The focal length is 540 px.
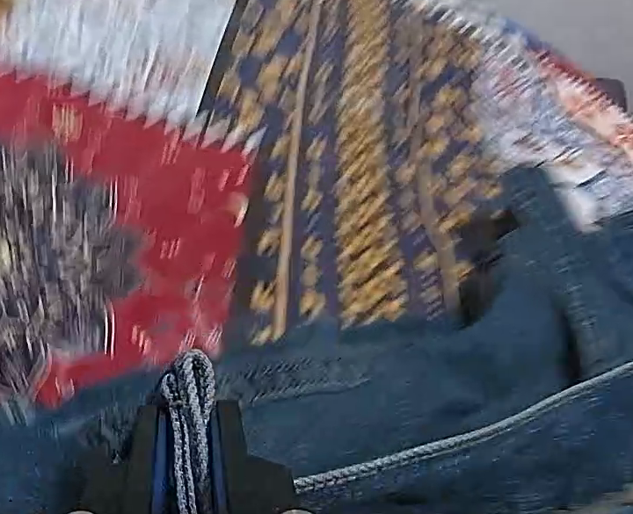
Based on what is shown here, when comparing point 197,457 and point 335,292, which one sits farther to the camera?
point 335,292

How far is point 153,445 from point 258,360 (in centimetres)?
7.8

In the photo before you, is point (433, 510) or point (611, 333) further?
point (611, 333)

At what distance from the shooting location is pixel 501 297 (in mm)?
187

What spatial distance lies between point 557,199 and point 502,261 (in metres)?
0.05

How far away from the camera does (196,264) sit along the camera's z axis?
20.4cm

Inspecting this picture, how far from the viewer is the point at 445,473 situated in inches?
5.44

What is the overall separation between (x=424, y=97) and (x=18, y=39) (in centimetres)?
24.2

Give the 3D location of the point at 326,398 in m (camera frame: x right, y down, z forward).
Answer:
(0.004, 0.043, 0.161)

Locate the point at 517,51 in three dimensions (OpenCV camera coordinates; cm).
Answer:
(19.7, -19.0, 46.0)

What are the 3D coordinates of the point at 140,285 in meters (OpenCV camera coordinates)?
(-0.064, 0.010, 0.189)

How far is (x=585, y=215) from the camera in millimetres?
281

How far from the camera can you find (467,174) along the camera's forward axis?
0.30 m

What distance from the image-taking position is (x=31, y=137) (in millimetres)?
206

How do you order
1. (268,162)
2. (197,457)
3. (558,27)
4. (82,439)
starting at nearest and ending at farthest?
(197,457) < (82,439) < (268,162) < (558,27)

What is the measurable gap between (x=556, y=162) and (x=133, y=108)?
0.898 ft

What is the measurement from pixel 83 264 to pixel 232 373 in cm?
7.2

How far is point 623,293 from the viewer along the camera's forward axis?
8.29 inches

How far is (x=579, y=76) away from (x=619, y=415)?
51.8 centimetres

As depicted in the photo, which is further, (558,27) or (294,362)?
(558,27)

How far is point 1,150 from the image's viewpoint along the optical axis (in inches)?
7.64

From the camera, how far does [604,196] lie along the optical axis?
0.32 m

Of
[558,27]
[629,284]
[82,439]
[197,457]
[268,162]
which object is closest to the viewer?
[197,457]
